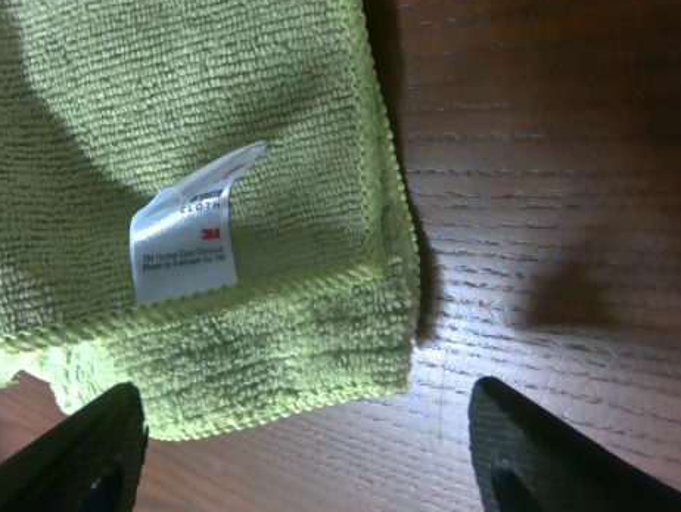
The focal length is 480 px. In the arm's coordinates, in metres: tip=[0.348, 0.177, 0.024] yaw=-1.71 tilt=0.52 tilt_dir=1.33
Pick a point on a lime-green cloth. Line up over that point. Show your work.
Lime-green cloth: pixel (61, 90)
Going straight down, the gripper lands at: (337, 370)
Error right in the picture ≈ -0.064 m
Error up in the picture ≈ 0.059 m
Picture right, in the arm's axes = (cos(yaw), sin(yaw)) = (cos(-1.71), sin(-1.71)) = (-0.139, -0.990)
Picture up, in the arm's axes = (-sin(yaw), cos(yaw)) = (0.990, -0.139)
Move = error right * picture right + error up * picture up = -0.064 * (-0.139, -0.990) + 0.059 * (0.990, -0.139) = (0.067, 0.055) m
Goal = tip + move = (0.348, 0.177) + (0.067, 0.055) = (0.415, 0.232) m
Length of the move = sqrt(0.067^2 + 0.055^2) = 0.087 m
Lined up already (within 0.02 m)? 0.087 >= 0.02, so no
